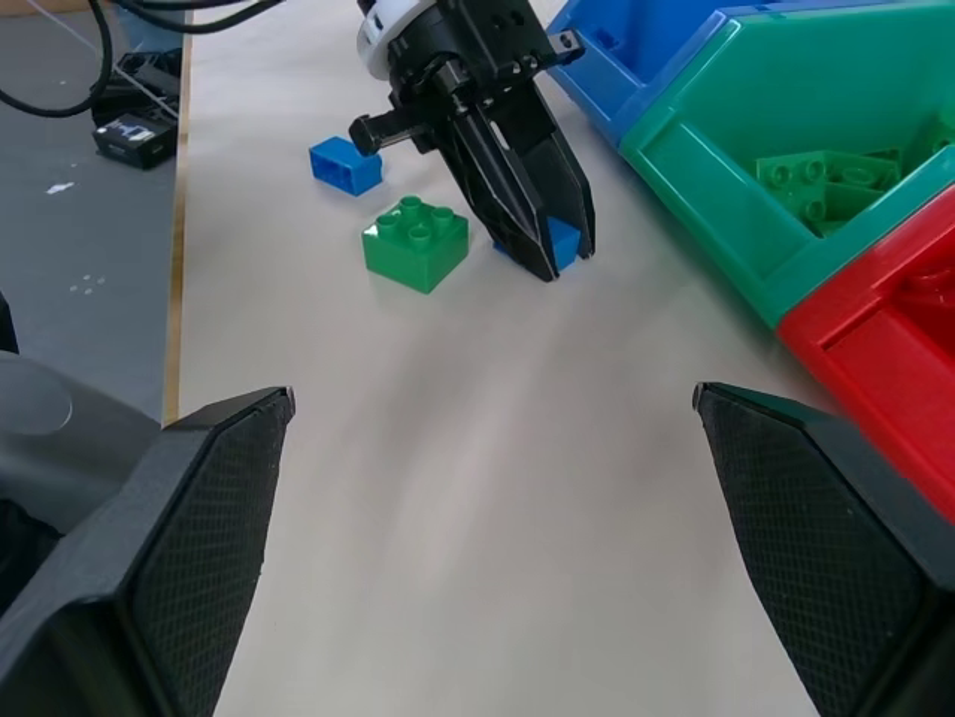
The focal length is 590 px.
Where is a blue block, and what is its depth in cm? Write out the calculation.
Position in the image: (339, 165)
Edges: (310, 148), (380, 183)
Span in the image = sqrt((380 - 310)^2 + (183 - 148)^2) = 78 px
Actual span ≈ 3.8 cm
Distance = focal length * actual span / span in the image = 590 * 3.8 / 78 = 28.7 cm
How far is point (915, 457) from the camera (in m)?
0.16
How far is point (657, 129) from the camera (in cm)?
24.7
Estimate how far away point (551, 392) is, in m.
0.21
